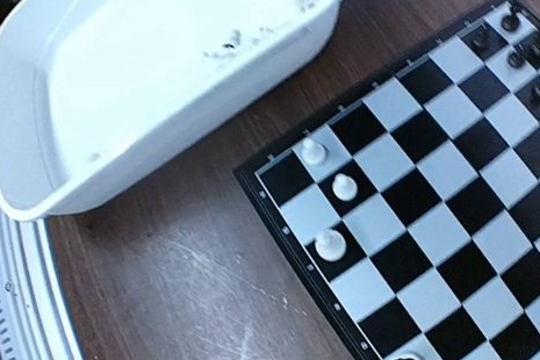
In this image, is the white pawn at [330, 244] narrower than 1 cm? No
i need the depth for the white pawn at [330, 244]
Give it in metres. 0.256 m
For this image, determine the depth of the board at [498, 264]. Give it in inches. 9.5 in
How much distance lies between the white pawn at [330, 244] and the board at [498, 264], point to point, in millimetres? 114 mm
